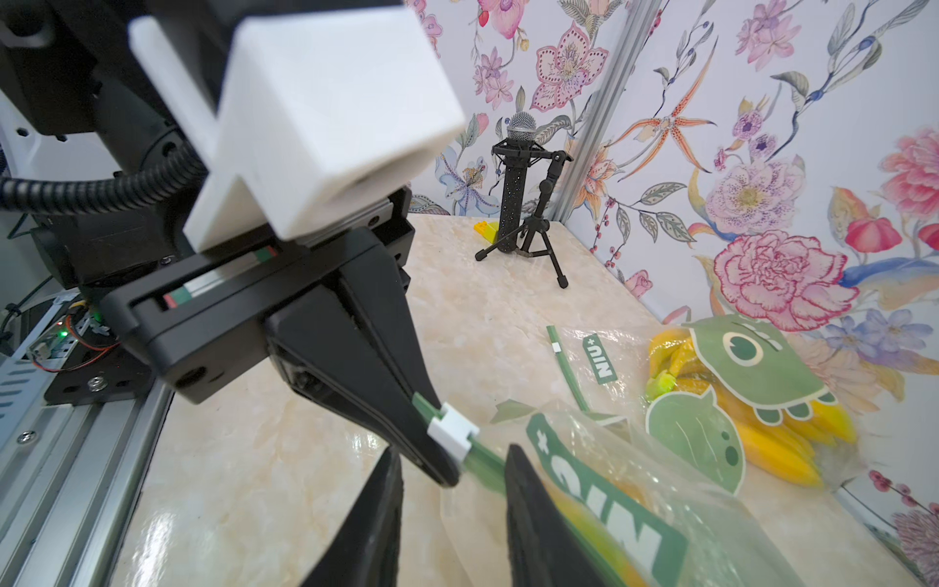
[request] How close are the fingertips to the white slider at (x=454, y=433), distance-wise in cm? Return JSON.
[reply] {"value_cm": 1}
